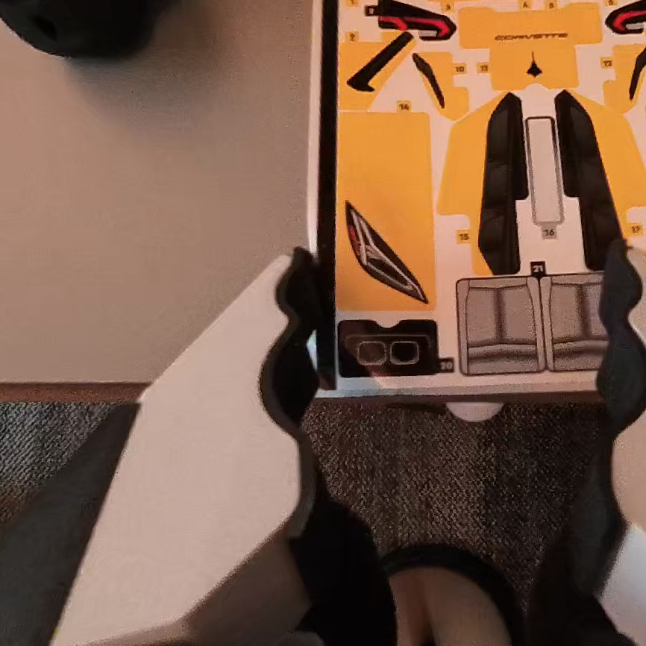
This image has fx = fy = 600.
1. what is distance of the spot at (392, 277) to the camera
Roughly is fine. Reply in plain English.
That's 0.15 meters.
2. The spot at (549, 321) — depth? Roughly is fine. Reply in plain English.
The spot at (549, 321) sits about 0.14 meters away.
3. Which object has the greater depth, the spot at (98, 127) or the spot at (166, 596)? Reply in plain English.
It would be the spot at (98, 127).
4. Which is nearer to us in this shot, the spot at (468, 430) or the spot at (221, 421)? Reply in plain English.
The spot at (221, 421), it seems.
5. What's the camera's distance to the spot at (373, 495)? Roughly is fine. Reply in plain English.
Approximately 0.81 meters.
